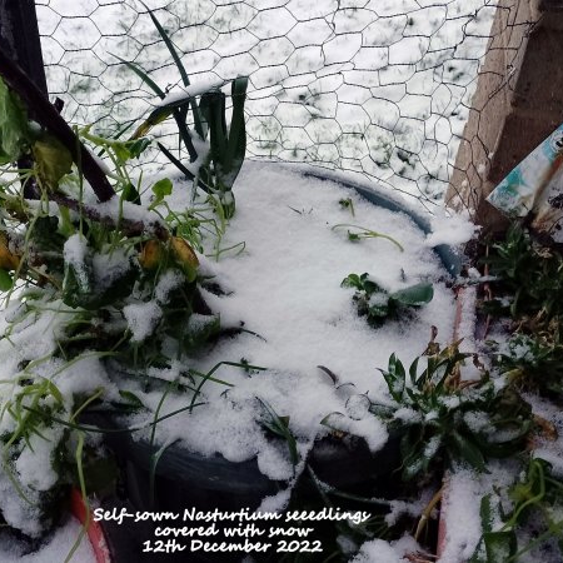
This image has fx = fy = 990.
Can you tell how far pixel (253, 260) is from the camera in mm?
885
So how far away from us is the small green plant at (204, 128) in this picture in mm?
833
What's the depth to pixel (284, 313) in mm?
835
